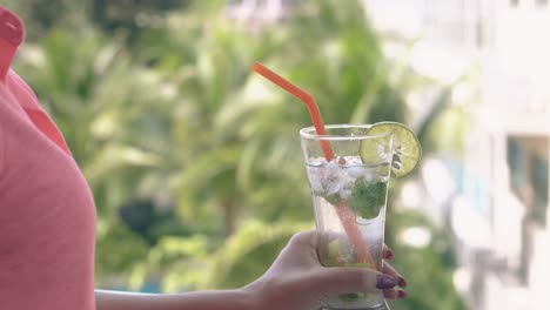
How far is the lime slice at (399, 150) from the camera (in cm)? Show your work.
Opposite edges: (359, 149), (421, 149)
Physical size ~ 4.9 cm
Size in the image = 421 - 359 = 62 px
Focal length ~ 1480 px
Depth = focal length * physical size / size in the image = 1480 * 4.9 / 62 = 117.0 cm
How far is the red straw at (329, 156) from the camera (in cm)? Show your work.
Opposite edges: (261, 64), (375, 268)
Physical size ~ 17.5 cm
Size in the image = sqrt((375 - 261)**2 + (268 - 64)**2) = 234 px
Depth = focal length * physical size / size in the image = 1480 * 17.5 / 234 = 110.7 cm
